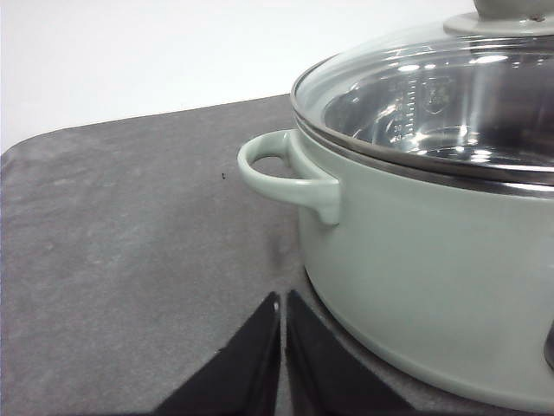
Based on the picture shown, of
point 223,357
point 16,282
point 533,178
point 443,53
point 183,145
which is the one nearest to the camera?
point 223,357

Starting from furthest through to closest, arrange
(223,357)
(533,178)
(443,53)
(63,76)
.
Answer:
(63,76) > (443,53) > (533,178) > (223,357)

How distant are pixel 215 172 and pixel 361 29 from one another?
401 mm

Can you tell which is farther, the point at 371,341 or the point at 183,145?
the point at 183,145

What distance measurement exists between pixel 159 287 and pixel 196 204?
0.125m

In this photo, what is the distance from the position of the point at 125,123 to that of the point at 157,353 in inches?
21.07

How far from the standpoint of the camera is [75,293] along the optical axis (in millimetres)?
327

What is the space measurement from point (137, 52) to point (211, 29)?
130mm

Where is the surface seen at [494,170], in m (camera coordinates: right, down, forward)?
(0.068, -0.012, 0.131)

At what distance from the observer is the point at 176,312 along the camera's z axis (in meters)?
0.295

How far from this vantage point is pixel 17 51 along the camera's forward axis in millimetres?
631

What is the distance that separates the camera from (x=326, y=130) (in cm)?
18.2

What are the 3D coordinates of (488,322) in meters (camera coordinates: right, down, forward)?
(0.080, 0.046, 0.159)

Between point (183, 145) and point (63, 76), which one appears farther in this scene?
point (63, 76)

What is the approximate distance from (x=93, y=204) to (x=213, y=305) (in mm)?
242

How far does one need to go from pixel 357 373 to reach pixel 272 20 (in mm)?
679

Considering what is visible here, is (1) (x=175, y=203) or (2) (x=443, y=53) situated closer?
(2) (x=443, y=53)

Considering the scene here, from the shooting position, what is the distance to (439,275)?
0.526 feet

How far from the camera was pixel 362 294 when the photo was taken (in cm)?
20.1

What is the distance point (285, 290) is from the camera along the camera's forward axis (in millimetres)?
300

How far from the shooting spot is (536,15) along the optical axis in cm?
18.6

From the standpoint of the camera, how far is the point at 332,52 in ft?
2.304

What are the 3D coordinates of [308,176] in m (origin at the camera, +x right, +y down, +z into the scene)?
(0.010, -0.015, 0.195)
